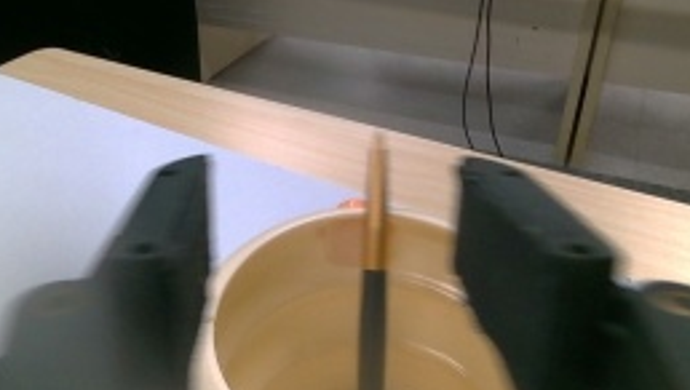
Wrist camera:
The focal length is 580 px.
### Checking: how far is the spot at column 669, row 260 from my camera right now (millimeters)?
About 332 millimeters.

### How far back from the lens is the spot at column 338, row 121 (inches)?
About 18.0 inches.

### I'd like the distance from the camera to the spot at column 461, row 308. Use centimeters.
About 18.6 centimeters.

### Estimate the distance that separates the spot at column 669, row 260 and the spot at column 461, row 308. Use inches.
About 7.9 inches.

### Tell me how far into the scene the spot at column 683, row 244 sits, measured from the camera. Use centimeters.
About 34.3 centimeters.

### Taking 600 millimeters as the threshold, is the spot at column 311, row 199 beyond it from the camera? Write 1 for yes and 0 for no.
0

